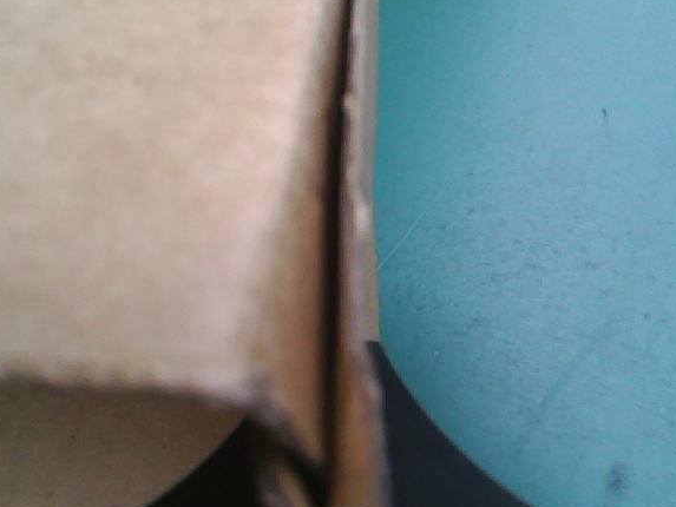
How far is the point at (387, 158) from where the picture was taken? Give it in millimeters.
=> Roughly 262 mm.
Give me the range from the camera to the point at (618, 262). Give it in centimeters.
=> Roughly 22.5 cm.
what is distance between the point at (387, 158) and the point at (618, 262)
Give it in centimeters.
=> Roughly 10.3 cm.
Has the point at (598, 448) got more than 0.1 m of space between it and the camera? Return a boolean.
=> True
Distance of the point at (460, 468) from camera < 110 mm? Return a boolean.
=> True
